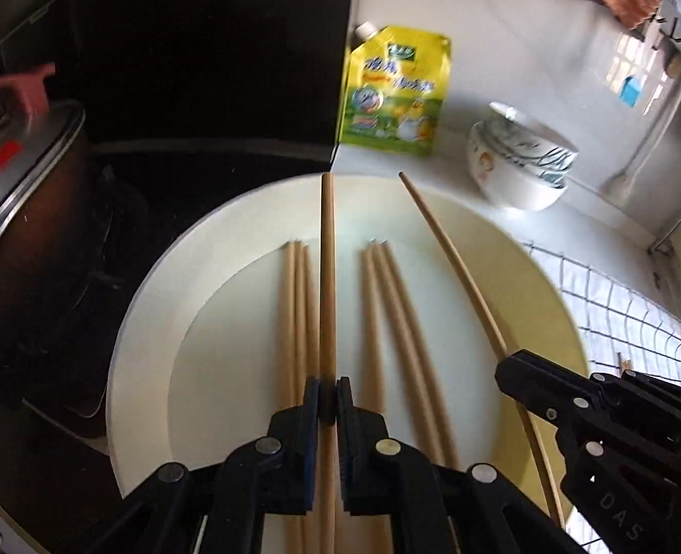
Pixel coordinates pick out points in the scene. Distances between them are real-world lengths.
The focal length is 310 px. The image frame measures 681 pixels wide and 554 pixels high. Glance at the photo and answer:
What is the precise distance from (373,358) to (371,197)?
11.8 centimetres

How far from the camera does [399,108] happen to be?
352mm

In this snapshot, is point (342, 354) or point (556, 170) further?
point (556, 170)

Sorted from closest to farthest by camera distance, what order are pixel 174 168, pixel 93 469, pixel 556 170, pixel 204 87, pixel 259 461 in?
pixel 259 461
pixel 93 469
pixel 556 170
pixel 204 87
pixel 174 168

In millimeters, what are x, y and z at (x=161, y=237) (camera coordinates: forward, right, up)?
(244, -159, 39)

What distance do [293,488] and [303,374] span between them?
12.7cm

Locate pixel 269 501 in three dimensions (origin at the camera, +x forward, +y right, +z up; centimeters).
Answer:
(5.8, -1.7, -5.3)

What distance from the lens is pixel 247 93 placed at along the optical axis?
1.012 feet

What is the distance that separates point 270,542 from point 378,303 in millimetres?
177

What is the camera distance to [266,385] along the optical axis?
0.599 feet

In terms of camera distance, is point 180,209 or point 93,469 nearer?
point 93,469

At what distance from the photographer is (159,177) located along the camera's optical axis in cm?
32.7

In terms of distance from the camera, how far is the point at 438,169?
1.282 feet

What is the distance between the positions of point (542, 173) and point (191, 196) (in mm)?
383

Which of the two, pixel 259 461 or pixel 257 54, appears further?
pixel 257 54

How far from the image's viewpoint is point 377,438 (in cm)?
8.3

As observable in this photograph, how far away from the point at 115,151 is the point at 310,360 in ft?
1.45

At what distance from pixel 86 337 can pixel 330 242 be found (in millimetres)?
204

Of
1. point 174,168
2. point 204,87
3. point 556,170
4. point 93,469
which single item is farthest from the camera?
point 174,168

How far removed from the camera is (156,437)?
0.14m

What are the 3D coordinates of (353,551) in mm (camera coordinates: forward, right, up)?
(127, 10, -156)

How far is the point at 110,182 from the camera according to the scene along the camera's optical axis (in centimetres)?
23.5

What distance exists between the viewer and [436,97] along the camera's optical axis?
0.34 metres
